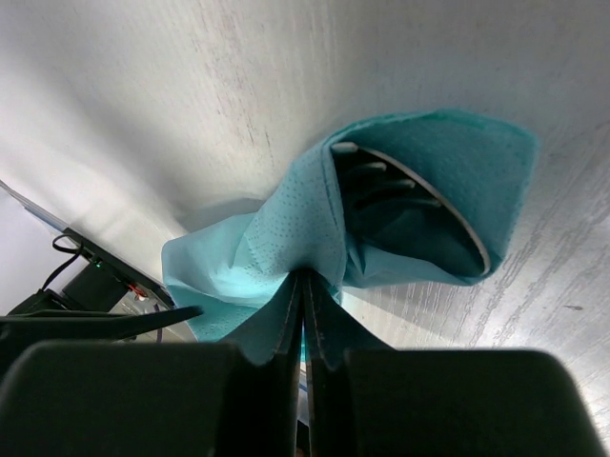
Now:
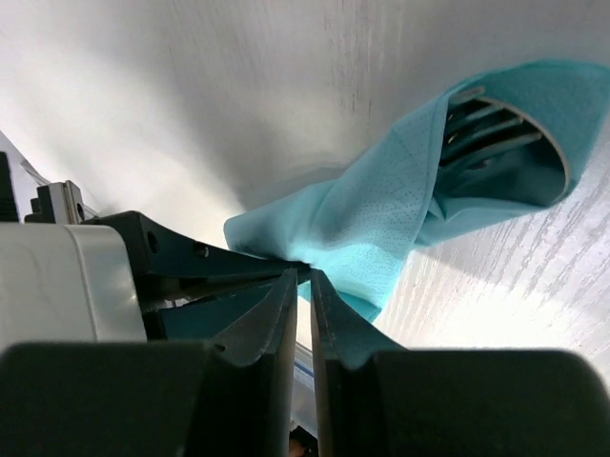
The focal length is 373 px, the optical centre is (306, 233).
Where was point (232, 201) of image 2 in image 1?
[171, 222]
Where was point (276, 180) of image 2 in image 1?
[205, 206]
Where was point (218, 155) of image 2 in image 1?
[145, 178]
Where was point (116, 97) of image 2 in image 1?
[34, 115]
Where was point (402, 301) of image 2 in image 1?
hidden
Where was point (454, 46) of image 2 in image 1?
[336, 74]
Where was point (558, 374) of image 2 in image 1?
on the gripper
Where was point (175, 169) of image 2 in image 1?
[113, 189]
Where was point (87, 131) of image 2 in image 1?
[24, 147]
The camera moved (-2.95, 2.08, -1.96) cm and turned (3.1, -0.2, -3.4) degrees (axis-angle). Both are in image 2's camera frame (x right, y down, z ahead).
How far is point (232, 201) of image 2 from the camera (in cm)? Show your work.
Match in image 1: (171, 222)
Lens distortion: small
With the camera's turn undone = (171, 222) rotated by (-3.1, 0.2, 3.4) degrees = (173, 234)
Shift in x = 173 − 232 = -59 px
Pixels from centre = 173 − 306 = -133 px
Depth = (focal length × move right − pixels from centre × move ahead) ÷ shift = (373 × (-2.95) − (-133) × (-1.96)) ÷ (-59) = (-1100.35 − 260.68) ÷ (-59) = -1361.03 ÷ (-59) = 23.1 cm
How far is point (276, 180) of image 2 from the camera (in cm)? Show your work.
Match in image 1: (205, 206)
Lens distortion: small
With the camera's turn undone = (205, 206) rotated by (-3.1, 0.2, 3.4) degrees = (208, 220)
Shift in x = 208 − 276 = -68 px
Pixels from centre = 208 − 306 = -98 px
Depth = (focal length × move right − pixels from centre × move ahead) ÷ shift = (373 × (-2.95) − (-98) × (-1.96)) ÷ (-68) = (-1100.35 − 192.08) ÷ (-68) = -1292.43 ÷ (-68) = 19.0 cm
